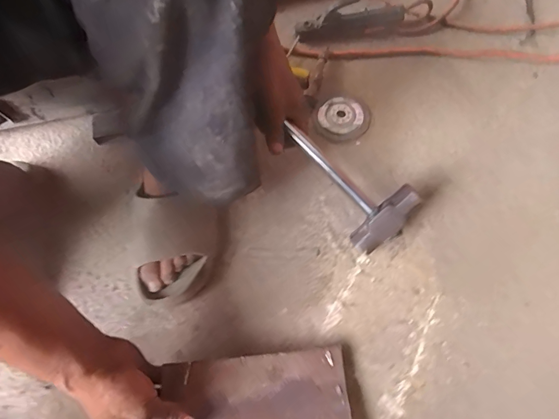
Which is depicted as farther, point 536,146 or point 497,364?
point 536,146

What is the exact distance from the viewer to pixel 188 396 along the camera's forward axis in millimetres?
434

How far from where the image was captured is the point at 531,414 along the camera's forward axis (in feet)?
1.555

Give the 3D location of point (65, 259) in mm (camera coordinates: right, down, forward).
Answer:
(-308, 72, 564)

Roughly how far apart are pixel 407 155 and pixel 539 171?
205 mm

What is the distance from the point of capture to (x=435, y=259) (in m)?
0.547

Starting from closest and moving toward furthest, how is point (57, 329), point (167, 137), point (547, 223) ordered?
point (57, 329) < point (167, 137) < point (547, 223)

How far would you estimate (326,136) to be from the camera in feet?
2.031

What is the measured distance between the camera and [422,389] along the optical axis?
1.602ft

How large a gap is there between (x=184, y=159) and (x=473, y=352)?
1.446 ft

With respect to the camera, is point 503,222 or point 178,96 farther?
point 503,222

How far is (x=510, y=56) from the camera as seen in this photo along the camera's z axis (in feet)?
2.191

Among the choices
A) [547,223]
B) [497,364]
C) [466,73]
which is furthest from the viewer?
[466,73]

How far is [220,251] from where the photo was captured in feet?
1.863

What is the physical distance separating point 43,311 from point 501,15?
0.841 m

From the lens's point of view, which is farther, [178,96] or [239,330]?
[239,330]

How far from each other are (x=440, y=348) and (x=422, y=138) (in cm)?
31.8

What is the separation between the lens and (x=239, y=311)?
0.534 metres

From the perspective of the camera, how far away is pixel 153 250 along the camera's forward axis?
51.8cm

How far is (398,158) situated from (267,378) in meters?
0.374

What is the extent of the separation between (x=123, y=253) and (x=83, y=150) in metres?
0.193

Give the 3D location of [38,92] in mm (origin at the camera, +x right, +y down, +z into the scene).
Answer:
(-344, -168, 553)

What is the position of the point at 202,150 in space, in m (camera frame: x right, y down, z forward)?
(-0.077, -0.060, 0.385)
